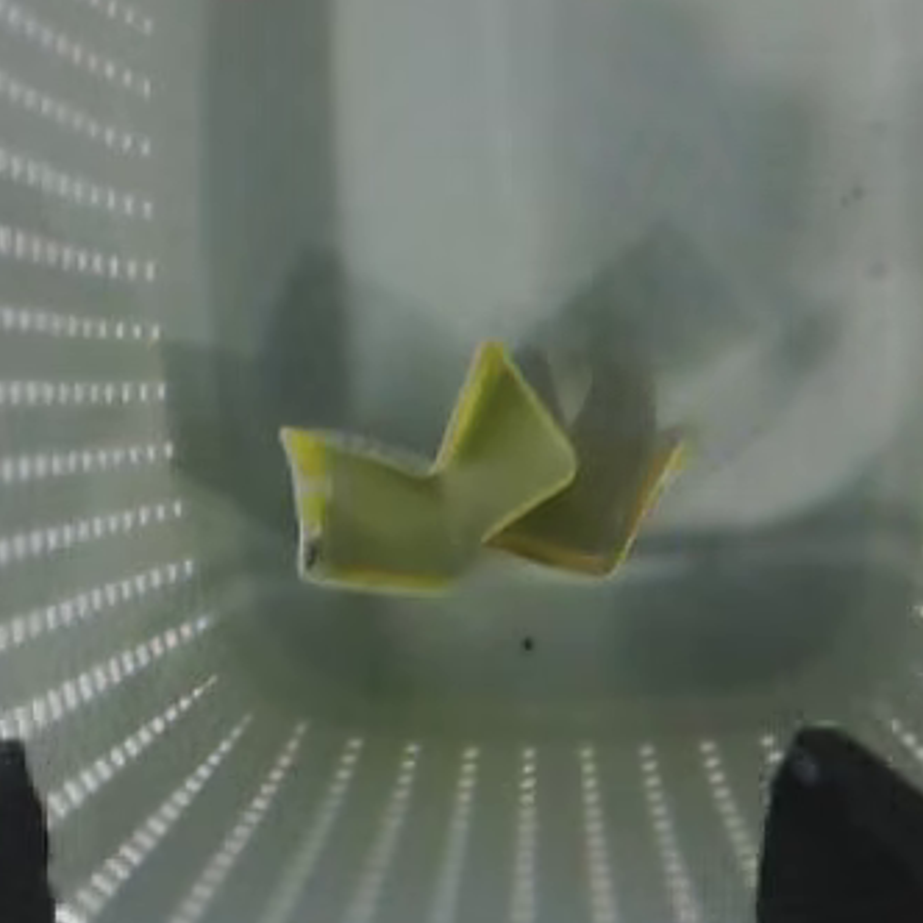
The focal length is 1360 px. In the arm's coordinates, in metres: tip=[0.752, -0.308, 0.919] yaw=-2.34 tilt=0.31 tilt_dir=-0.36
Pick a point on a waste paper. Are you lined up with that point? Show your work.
Waste paper: at (460, 485)
Spot straight below the gripper: (458, 576)
Offset right in the image ≈ 0.000 m
Offset up in the image ≈ 0.014 m
Image right, in the arm's axes = (cos(yaw), sin(yaw)) = (cos(-2.34), sin(-2.34)) = (-0.696, -0.718)
Image up, in the arm's axes = (-sin(yaw), cos(yaw)) = (0.718, -0.696)
Move = offset right × image right + offset up × image up = 0.000 × (-0.696, -0.718) + 0.014 × (0.718, -0.696) = (0.010, -0.010) m
Goal = tip + move = (0.752, -0.308) + (0.010, -0.010) = (0.762, -0.318) m
Length of the move = √(0.010² + (-0.010)²) = 0.014 m
Lined up (within 0.02 m)? 0.014 < 0.02, so yes
